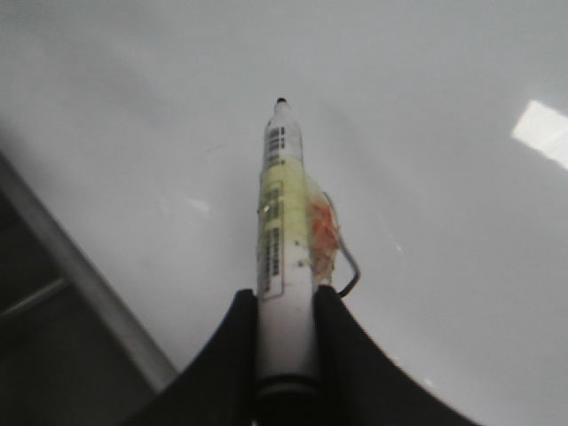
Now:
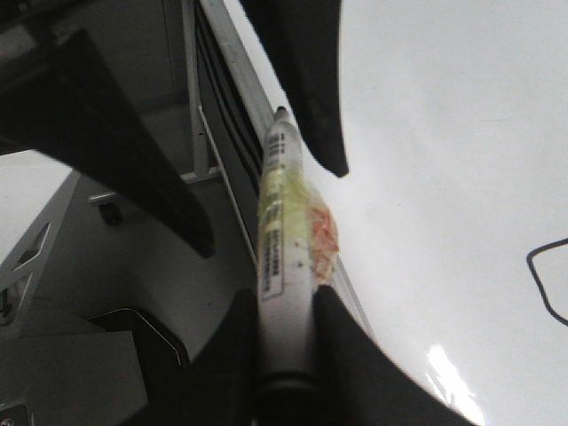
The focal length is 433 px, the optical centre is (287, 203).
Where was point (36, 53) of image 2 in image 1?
moved
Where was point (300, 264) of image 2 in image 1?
moved
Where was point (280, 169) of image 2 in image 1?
moved
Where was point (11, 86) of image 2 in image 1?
moved
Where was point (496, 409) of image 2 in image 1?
hidden
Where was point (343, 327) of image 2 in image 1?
on the gripper
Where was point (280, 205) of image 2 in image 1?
moved
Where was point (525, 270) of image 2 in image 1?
hidden
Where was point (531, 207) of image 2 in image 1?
hidden
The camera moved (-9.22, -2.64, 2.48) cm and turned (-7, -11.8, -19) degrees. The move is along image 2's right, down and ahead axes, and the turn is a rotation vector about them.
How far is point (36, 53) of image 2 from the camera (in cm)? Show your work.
Match in image 1: it moved, so can't triangulate
Depth by eye: about 8.6 cm
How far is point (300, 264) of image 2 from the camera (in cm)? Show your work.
Match in image 1: it moved, so can't triangulate
Depth by eye: about 10.9 cm
